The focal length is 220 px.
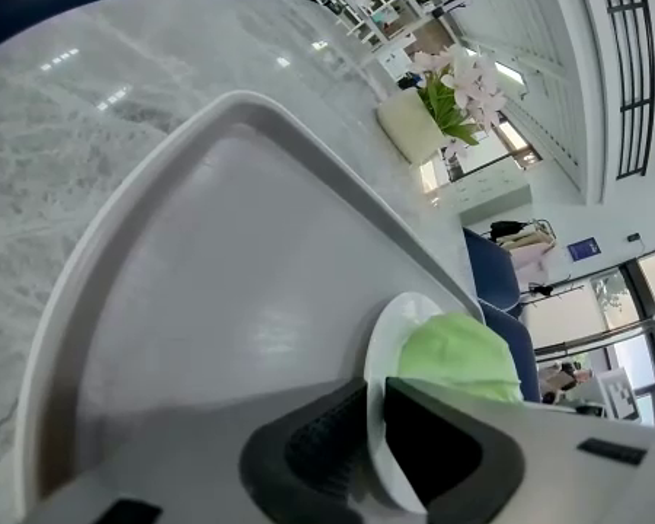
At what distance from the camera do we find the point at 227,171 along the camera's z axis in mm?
106

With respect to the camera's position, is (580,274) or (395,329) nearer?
(395,329)

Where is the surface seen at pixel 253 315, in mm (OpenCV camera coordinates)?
(-32, 23, 95)

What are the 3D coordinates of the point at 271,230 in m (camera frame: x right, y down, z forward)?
(-0.029, -0.016, 0.114)

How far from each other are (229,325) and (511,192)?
12.017 feet

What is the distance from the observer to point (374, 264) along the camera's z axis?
0.161 meters

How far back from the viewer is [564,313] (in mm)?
1654

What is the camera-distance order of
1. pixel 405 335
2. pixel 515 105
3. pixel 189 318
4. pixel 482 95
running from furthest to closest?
pixel 515 105 → pixel 482 95 → pixel 405 335 → pixel 189 318

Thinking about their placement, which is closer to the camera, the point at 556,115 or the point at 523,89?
the point at 556,115

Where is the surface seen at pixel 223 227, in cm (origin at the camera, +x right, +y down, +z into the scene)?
(-4.7, -1.5, 9.7)

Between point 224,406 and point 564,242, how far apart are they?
3.531 meters

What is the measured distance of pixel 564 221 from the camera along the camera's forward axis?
1.889m

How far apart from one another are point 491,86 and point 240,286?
392mm

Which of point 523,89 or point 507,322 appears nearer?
point 507,322

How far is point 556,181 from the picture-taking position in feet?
6.913

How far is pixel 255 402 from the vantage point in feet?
0.267

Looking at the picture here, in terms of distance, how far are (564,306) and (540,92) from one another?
128.48 inches

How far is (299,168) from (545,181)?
412.5cm

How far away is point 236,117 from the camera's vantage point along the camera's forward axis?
0.108 meters

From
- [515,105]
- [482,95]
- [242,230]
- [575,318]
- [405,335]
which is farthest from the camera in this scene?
[515,105]

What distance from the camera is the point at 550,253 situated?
192.0 centimetres

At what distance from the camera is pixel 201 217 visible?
92 mm

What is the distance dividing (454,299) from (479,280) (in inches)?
19.53
